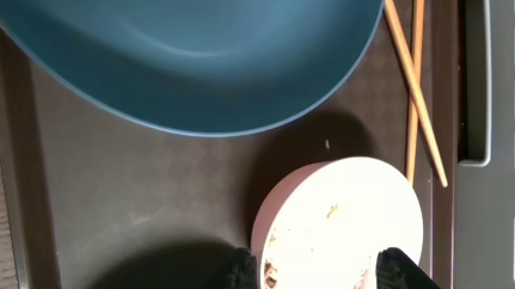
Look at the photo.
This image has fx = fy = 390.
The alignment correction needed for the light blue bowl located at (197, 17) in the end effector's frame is seven centimetres to the left and three centimetres up.
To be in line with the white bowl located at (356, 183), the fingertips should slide three centimetres to the right.
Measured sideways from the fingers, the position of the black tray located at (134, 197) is ten centimetres to the left.
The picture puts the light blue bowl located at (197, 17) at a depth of twenty-two centimetres.
